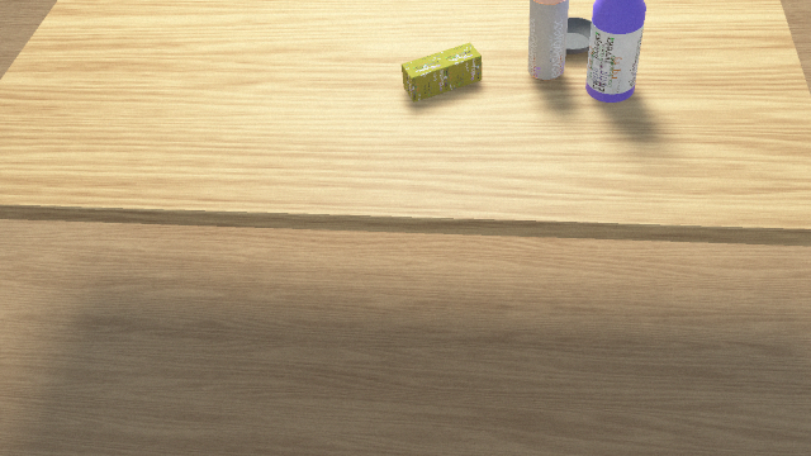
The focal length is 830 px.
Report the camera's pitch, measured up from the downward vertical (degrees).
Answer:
43
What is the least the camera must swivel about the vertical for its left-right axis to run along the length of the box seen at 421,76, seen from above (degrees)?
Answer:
22
